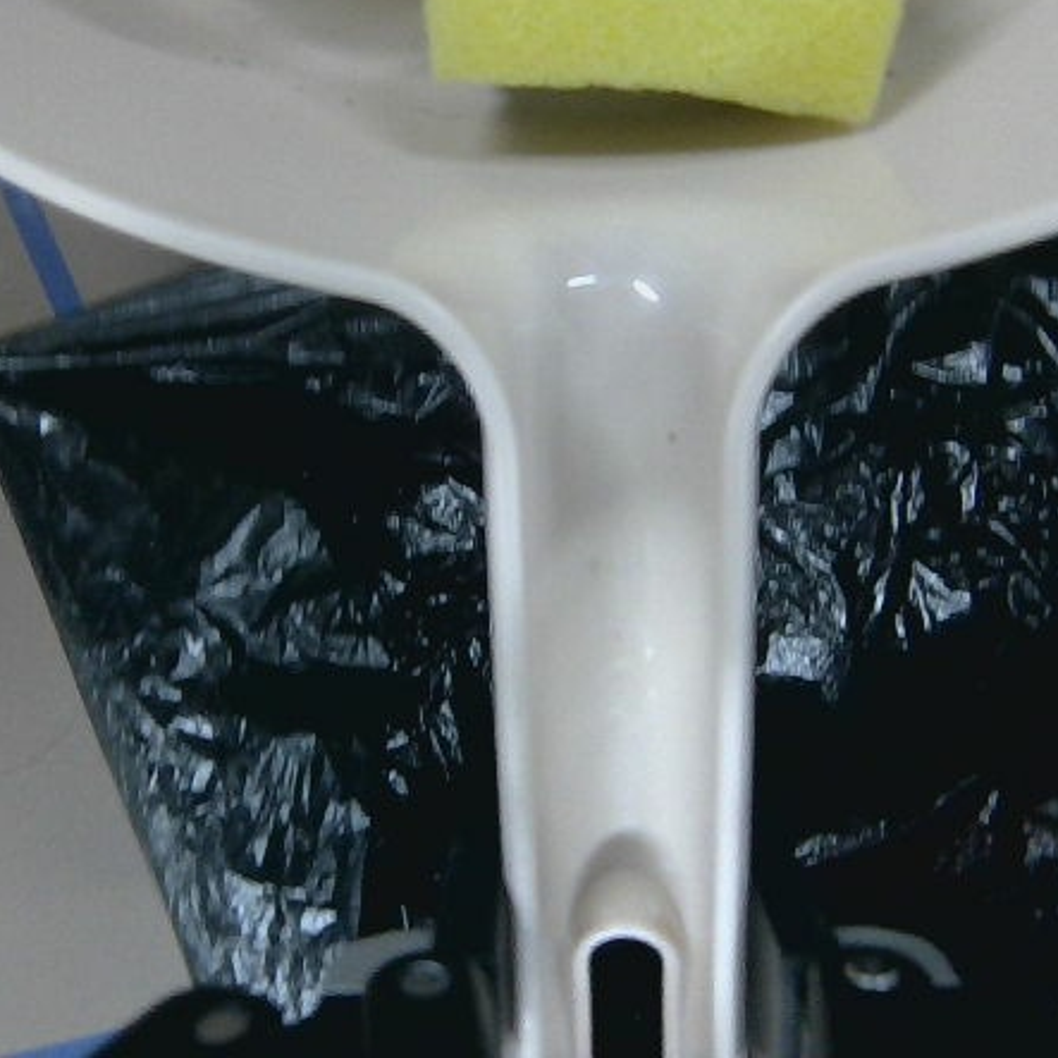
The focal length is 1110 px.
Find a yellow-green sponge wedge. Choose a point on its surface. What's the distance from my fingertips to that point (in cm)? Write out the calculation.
Where the fingertips would meet: at (620, 887), depth ≈ 16.0 cm
Yellow-green sponge wedge: at (758, 8), depth ≈ 15.9 cm
Ahead = object depth − fingertip depth = 15.9 − 16.0 = -0.1 cm
Right of the fingertips ≈ 2.0 cm
Down from the fingertips ≈ -12.7 cm
Straight-line distance = √(ahead² + right² + down²) = √((-0.1)² + 2.0² + (-12.7)²) = 12.9 cm
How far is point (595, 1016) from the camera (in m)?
0.15
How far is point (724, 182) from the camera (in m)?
0.17
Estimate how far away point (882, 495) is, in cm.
28.2
